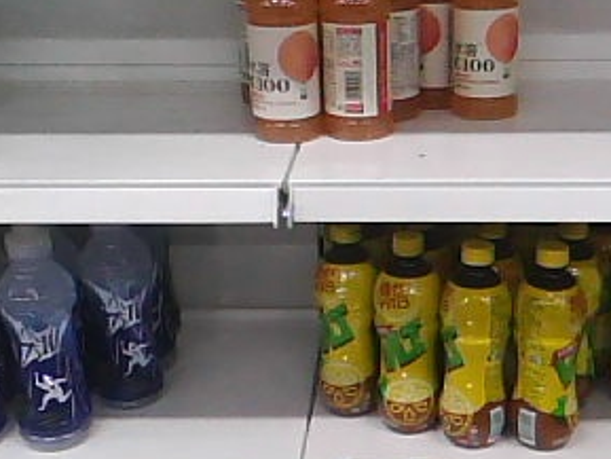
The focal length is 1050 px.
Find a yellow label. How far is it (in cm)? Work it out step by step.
Location: (550, 318)
Endpoints: (519, 346), (576, 351)
Size in pixels = √((576 - 519)² + (351 - 346)²) = 57 px
True size ≈ 5.2 cm
Distance = focal length · true size / size in pixels = 1050 · 5.2 / 57 = 95.8 cm
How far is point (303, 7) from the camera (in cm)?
89.8
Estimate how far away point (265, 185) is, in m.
0.845
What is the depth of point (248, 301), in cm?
127.6
